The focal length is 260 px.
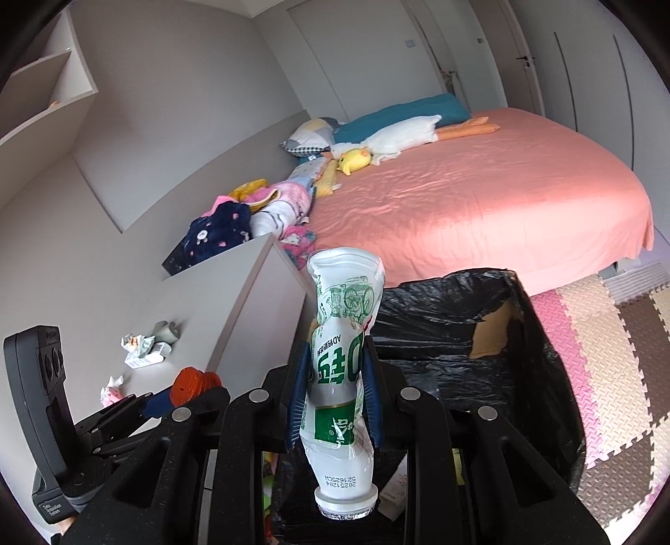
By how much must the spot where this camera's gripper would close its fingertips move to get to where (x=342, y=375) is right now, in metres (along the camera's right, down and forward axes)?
(0.002, 0.001, -0.029)

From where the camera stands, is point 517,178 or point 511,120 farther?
point 511,120

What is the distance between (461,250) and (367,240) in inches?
13.08

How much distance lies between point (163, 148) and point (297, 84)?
219.6 centimetres

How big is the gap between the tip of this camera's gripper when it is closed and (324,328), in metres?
0.027

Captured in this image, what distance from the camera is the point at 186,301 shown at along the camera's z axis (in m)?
0.490

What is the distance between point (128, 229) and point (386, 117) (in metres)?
1.703

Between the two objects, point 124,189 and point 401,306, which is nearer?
point 401,306

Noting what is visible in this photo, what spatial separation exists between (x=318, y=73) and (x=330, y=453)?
10.144ft

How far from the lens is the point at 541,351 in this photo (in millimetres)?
210

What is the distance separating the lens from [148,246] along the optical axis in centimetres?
69.1

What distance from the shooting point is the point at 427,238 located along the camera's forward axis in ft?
2.668

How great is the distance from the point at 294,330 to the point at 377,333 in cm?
19.6

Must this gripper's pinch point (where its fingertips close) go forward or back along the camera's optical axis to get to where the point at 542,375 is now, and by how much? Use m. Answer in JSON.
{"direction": "forward", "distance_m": 0.076}

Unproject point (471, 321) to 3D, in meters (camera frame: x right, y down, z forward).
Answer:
(0.213, 0.062, 0.362)

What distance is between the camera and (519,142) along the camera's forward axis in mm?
921

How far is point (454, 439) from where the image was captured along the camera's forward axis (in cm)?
6.3

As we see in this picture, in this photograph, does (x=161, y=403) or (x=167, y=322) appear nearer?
(x=161, y=403)

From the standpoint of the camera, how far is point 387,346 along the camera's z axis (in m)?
0.436

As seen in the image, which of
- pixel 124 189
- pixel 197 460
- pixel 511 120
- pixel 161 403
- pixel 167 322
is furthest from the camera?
pixel 511 120

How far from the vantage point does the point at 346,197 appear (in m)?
1.213

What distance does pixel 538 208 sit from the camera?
648 mm

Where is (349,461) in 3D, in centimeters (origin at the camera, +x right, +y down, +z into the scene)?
(0.6, 8.0, 9.5)

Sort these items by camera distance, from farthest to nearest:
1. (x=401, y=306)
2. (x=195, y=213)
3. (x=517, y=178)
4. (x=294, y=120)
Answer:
(x=294, y=120), (x=195, y=213), (x=517, y=178), (x=401, y=306)

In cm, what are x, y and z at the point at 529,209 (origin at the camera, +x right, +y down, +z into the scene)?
(65.5, -24.6, 66.5)

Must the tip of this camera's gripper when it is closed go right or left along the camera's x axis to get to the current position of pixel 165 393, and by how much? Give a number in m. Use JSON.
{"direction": "left", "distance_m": 0.137}

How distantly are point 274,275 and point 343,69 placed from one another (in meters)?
2.761
